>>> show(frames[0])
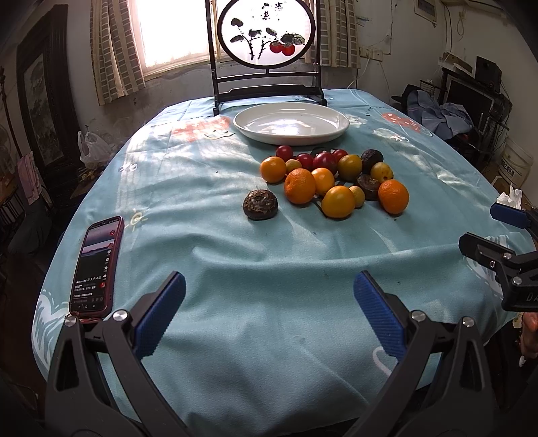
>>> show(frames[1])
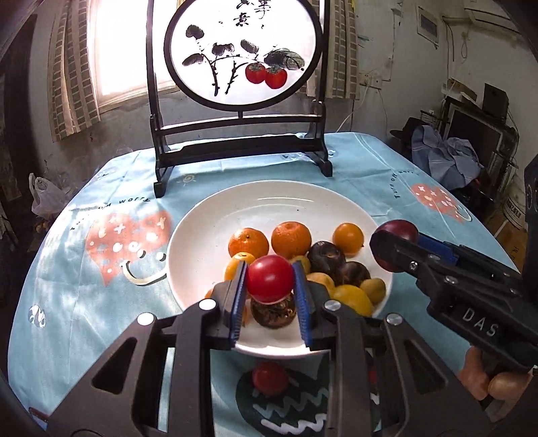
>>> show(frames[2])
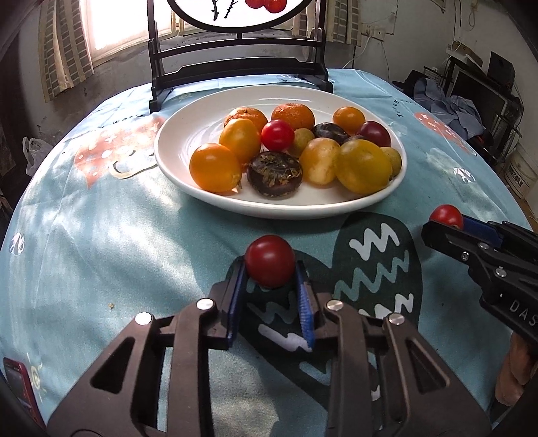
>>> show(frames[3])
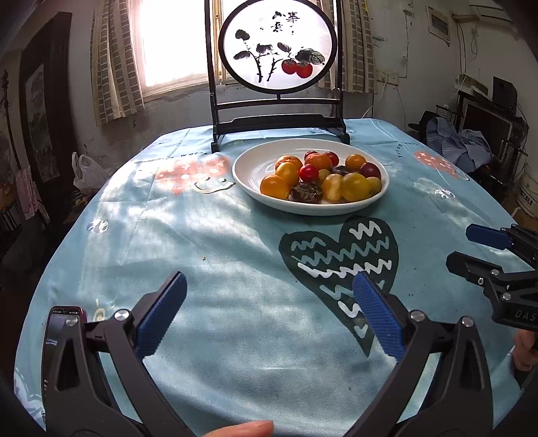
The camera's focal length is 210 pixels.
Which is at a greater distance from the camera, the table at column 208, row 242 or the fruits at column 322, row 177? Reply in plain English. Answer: The fruits is more distant.
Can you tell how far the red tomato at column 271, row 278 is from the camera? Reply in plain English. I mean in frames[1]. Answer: 0.104 m, roughly.
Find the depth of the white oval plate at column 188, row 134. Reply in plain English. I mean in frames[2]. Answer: It's roughly 0.209 m from the lens.
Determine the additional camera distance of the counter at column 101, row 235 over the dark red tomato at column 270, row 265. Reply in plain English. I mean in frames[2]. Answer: My estimate is 0.026 m.
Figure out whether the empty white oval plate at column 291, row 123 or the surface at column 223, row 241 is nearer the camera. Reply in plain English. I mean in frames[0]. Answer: the surface at column 223, row 241
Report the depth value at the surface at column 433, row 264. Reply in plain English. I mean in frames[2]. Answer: The depth is 0.127 m.
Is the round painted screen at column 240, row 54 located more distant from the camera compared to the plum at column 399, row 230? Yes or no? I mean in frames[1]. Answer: Yes
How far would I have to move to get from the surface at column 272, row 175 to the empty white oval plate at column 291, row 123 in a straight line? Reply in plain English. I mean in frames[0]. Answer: Best guess: 0.240 m.
